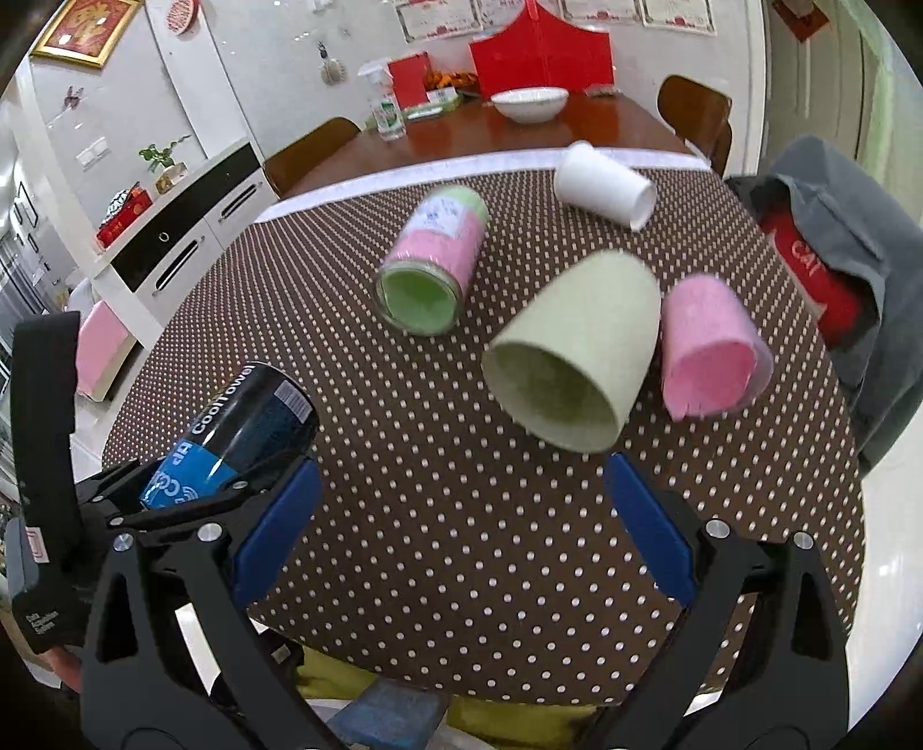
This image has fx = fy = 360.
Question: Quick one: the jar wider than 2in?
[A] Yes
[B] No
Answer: A

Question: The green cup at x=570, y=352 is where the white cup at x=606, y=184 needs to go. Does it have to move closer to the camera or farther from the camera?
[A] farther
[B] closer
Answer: B

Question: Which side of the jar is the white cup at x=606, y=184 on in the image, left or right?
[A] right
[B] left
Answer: A

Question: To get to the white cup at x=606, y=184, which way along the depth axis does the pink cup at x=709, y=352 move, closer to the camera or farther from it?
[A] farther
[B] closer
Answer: A

